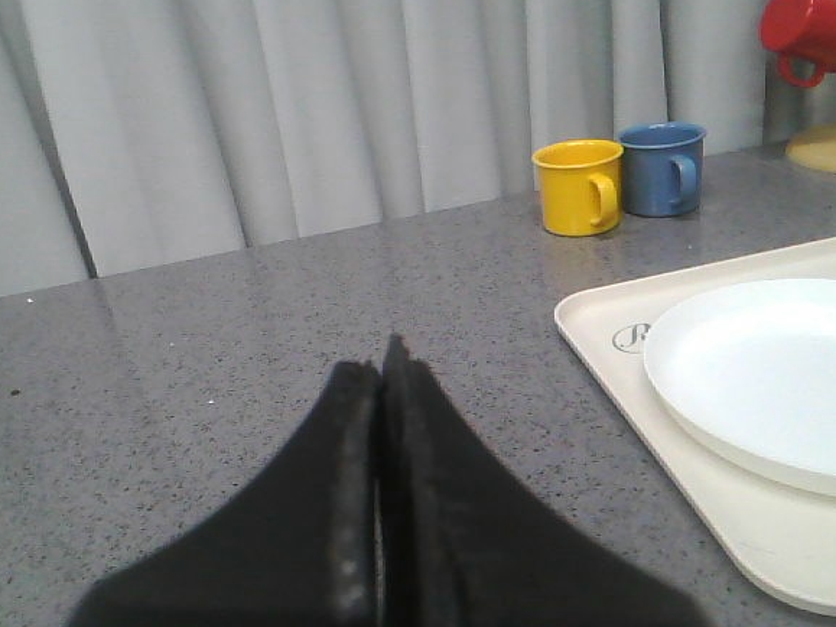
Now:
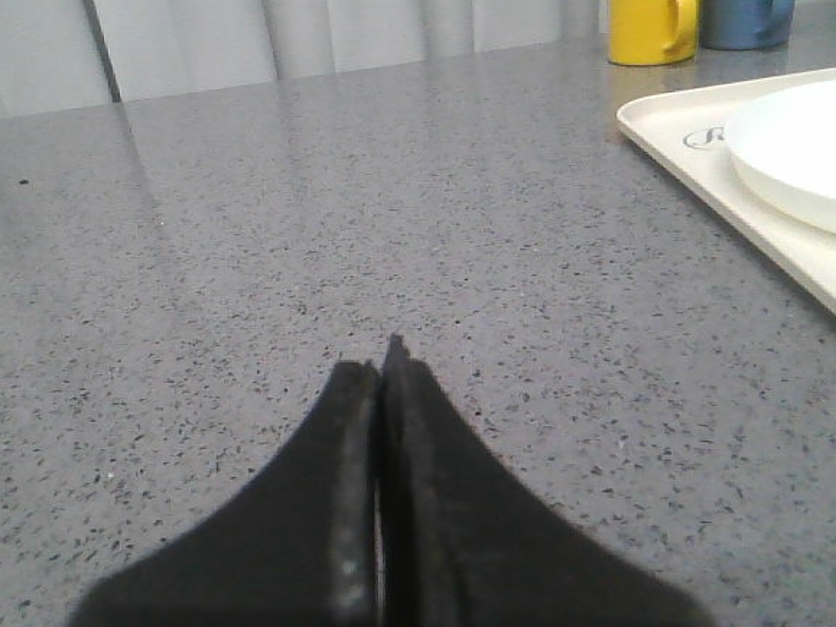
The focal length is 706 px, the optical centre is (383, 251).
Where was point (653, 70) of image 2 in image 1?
[584, 241]
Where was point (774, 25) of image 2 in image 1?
[685, 198]
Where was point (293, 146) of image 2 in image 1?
[267, 339]
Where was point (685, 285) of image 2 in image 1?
[619, 525]
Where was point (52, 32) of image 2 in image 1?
[30, 217]
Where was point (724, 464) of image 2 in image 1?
out of view
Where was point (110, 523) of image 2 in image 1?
out of view
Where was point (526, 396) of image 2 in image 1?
out of view
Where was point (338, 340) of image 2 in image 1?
hidden
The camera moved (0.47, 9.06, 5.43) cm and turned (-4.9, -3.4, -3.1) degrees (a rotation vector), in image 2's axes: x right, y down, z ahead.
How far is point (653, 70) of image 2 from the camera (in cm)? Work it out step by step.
Match in image 1: (584, 241)
Lens distortion: small
With the camera's turn undone = (584, 241) rotated by (4.9, 3.4, 3.1) degrees = (633, 192)
Disparity in y = 192 - 70 = 122 px
Pixels from centre = 192 - 251 = -59 px
Depth = (focal length * move down - pixels from centre * move ahead) / disparity = (706 * 9.06 - (-59) * 5.43) / 122 = (6396.36 - (-320.37)) / 122 = 6716.73 / 122 = 55.1 cm
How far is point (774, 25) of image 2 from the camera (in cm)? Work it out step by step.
Match in image 1: (685, 198)
Lens distortion: small
With the camera's turn undone = (685, 198) rotated by (4.9, 3.4, 3.1) degrees = (743, 153)
Disparity in y = 153 - 25 = 128 px
Pixels from centre = 153 - 251 = -98 px
Depth = (focal length * move down - pixels from centre * move ahead) / disparity = (706 * 9.06 - (-98) * 5.43) / 128 = (6396.36 - (-532.14)) / 128 = 6928.5 / 128 = 54.1 cm
